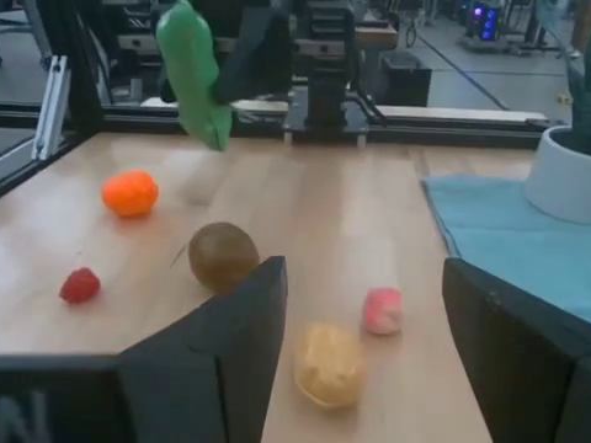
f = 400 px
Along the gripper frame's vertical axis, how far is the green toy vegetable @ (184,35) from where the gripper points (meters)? 0.072 m up
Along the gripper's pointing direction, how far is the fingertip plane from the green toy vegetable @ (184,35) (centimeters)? ~13.2 cm
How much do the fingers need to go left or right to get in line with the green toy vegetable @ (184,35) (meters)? 0.085 m to the left
